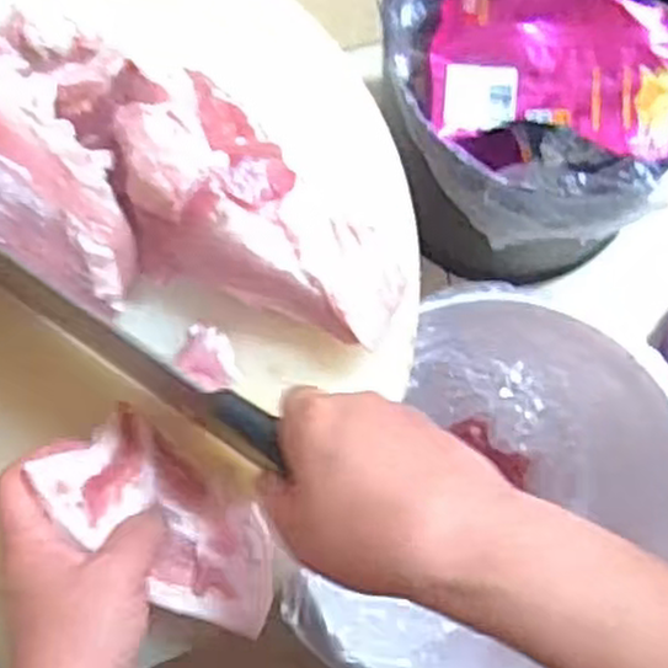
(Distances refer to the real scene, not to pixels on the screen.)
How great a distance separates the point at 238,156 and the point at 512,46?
0.243 meters

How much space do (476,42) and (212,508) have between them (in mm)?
344

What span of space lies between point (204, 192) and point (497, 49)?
26.1cm

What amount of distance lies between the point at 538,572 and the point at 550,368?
0.987 feet

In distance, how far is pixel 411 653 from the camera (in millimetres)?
529

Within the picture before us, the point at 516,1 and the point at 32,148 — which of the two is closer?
the point at 32,148

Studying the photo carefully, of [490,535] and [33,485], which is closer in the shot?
[490,535]

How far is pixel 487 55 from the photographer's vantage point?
60.1 centimetres

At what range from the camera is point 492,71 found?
59.7 cm

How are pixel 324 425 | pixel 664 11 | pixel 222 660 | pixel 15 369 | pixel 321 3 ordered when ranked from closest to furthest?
pixel 324 425 → pixel 15 369 → pixel 664 11 → pixel 222 660 → pixel 321 3

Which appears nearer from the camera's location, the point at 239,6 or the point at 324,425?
the point at 324,425

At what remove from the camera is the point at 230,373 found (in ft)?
1.541

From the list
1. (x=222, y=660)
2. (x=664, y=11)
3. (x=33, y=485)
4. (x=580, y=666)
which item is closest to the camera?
(x=580, y=666)

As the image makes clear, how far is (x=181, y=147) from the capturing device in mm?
430

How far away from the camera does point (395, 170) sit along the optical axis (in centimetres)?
48.6

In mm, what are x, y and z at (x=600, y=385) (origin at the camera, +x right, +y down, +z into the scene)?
(163, 32, 569)

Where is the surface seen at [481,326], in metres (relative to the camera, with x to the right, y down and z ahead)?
(0.092, -0.004, 0.582)

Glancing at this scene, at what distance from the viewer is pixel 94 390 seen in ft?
1.606

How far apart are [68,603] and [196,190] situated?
18.7 cm

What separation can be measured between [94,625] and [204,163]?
206 mm

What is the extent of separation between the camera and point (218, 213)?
43.6cm

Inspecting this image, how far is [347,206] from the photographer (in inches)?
18.44

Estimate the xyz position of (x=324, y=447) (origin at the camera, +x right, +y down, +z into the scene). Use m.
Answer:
(-0.003, 0.041, 0.339)
